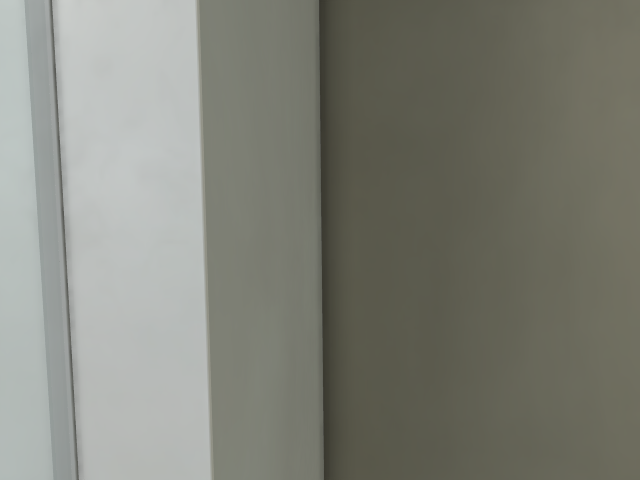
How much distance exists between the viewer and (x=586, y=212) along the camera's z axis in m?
0.567

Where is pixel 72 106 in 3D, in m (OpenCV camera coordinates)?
(-0.137, -0.074, 0.263)

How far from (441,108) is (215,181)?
0.397 meters

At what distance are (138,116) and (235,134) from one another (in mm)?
66

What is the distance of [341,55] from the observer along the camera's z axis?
0.601 m

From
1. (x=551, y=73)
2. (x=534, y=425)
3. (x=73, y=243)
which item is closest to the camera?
(x=73, y=243)

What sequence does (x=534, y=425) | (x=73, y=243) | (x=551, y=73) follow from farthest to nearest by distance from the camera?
(x=534, y=425)
(x=551, y=73)
(x=73, y=243)

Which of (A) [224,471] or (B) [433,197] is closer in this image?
(A) [224,471]

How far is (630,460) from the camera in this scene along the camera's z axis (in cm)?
58.2

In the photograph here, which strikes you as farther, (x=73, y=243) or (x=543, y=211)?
(x=543, y=211)

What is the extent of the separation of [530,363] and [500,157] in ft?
0.849

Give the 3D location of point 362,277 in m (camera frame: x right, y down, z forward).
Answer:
(0.056, 0.049, 0.621)

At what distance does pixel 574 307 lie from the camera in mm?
578

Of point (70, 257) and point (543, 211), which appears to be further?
point (543, 211)

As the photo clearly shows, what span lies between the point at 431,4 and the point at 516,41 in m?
0.111

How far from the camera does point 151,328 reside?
266mm

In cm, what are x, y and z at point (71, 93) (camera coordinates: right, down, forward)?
(-13.7, -8.1, 26.3)

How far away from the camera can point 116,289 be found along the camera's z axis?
0.879 feet

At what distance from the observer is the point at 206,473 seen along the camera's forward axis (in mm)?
268

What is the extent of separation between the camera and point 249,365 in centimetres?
33.6

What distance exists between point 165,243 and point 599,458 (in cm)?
60.5

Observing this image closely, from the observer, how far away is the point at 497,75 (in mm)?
571
